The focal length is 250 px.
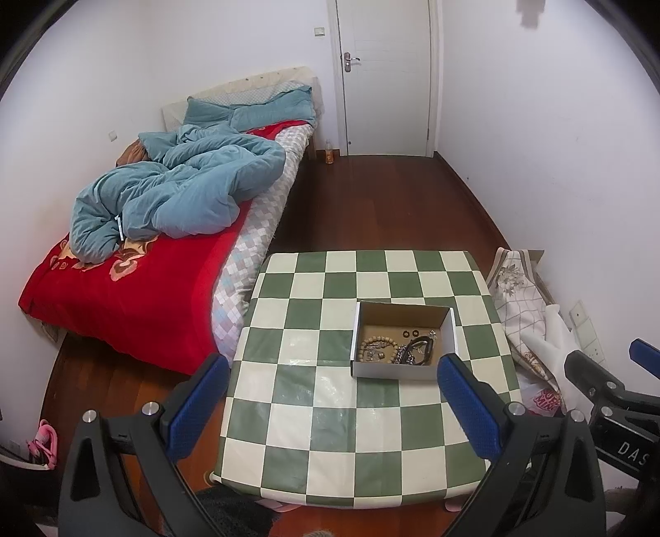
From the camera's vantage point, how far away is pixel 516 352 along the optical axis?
27.07 inches

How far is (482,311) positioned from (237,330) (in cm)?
58.1

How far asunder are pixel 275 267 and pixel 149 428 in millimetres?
612

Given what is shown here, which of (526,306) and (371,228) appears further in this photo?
(371,228)

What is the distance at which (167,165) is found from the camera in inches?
41.76

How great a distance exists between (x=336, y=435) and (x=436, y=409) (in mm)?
182

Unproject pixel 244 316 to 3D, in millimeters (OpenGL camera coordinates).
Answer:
(-212, -87, -581)

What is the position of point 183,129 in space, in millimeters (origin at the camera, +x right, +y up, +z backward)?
(-946, 961, -1195)

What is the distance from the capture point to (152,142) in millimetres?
1019

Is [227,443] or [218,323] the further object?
[218,323]

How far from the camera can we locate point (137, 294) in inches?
21.94

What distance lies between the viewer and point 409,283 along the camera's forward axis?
58.6 cm

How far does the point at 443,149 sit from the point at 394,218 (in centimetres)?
117.2

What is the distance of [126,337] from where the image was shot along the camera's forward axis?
62.2cm

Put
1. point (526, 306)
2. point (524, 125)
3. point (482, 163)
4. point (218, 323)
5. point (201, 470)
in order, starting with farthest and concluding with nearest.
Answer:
1. point (482, 163)
2. point (524, 125)
3. point (526, 306)
4. point (201, 470)
5. point (218, 323)

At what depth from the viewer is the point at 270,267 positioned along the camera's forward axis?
0.66 m

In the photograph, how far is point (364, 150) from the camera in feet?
7.47

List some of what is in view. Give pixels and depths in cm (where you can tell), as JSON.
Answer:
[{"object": "bed", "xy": [136, 289], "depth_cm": 56.5}, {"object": "wooden bead bracelet", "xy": [374, 346]}, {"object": "black band", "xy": [420, 349]}, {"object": "blue quilt", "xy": [173, 198], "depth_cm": 65.4}, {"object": "small open cardboard box", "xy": [402, 370], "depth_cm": 39.4}, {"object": "green-and-white checked table", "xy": [330, 417], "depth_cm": 39.5}]
